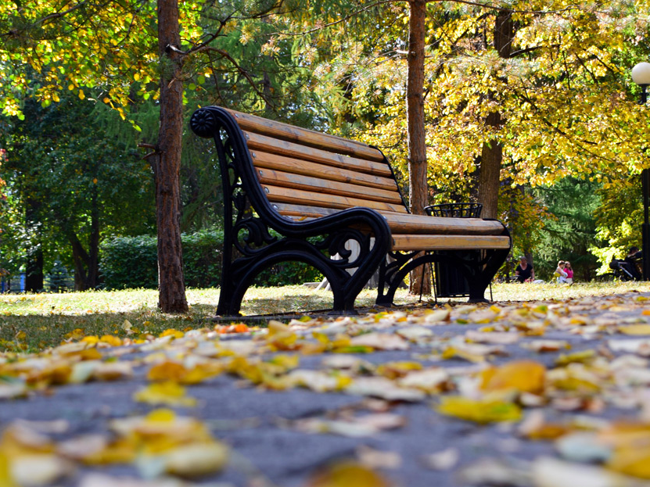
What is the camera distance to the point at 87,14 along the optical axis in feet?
22.9

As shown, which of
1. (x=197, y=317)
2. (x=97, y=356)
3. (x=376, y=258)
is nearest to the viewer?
(x=97, y=356)

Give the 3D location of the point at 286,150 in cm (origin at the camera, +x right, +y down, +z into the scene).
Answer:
(-28, -68, 540)

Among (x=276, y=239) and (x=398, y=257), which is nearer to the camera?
(x=276, y=239)

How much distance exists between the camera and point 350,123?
17.5m

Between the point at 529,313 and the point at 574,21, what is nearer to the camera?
the point at 529,313

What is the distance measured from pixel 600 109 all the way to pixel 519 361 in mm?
11544

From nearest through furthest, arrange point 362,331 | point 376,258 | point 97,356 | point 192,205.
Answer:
point 97,356, point 362,331, point 376,258, point 192,205

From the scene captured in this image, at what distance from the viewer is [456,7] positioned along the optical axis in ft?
35.0

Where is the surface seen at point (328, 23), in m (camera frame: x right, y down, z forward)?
(0.04, -2.78, 9.30)

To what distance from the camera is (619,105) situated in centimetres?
1225

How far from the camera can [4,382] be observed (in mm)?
1782

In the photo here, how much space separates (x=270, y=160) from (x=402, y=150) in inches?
376

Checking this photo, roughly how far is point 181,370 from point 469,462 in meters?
0.88

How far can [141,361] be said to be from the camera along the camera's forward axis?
2104 mm

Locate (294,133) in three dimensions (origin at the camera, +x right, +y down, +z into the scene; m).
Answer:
(-0.23, -0.83, 5.59)

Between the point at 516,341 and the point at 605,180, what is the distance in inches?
521

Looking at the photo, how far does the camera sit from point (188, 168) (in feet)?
82.2

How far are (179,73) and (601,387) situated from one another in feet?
17.0

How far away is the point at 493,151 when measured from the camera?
566 inches

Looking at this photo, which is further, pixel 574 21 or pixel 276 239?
pixel 574 21

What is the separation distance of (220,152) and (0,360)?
9.02ft

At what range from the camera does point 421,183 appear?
333 inches
